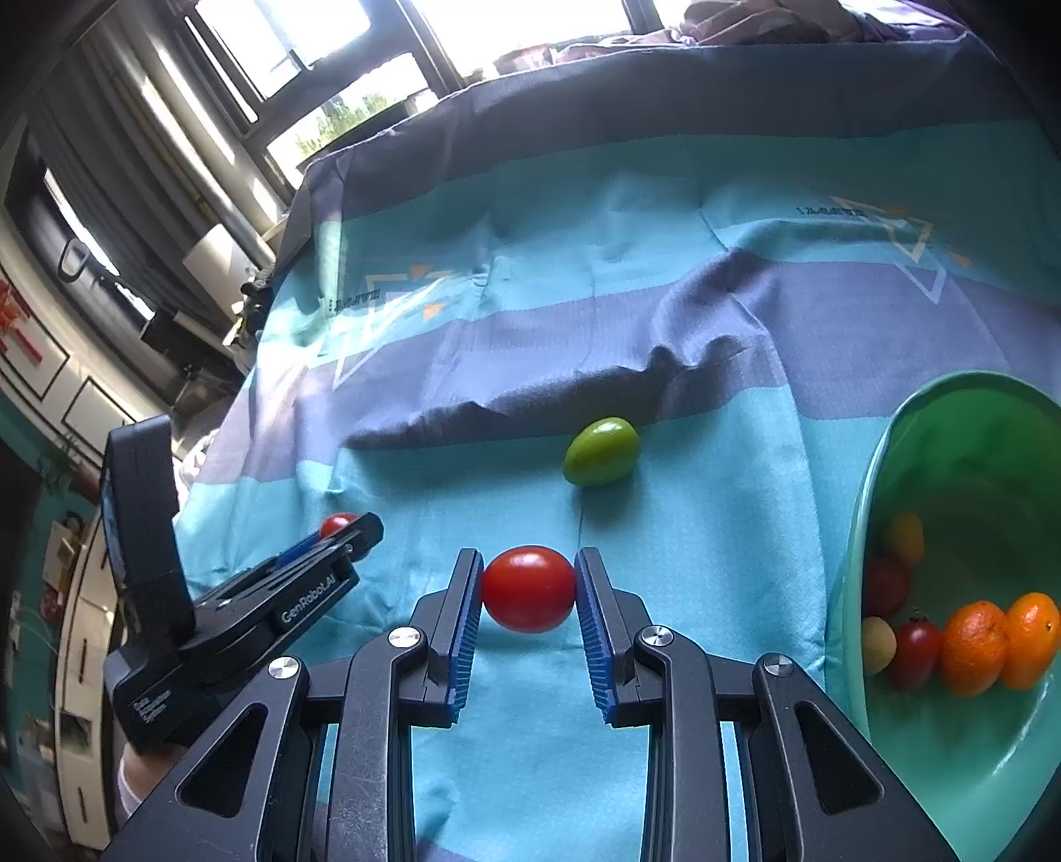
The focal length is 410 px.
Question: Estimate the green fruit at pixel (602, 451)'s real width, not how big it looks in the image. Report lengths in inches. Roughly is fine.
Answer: About 2 in

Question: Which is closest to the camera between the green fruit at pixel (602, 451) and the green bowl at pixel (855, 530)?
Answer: The green bowl

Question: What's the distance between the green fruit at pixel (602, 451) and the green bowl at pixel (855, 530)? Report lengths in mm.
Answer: About 135 mm

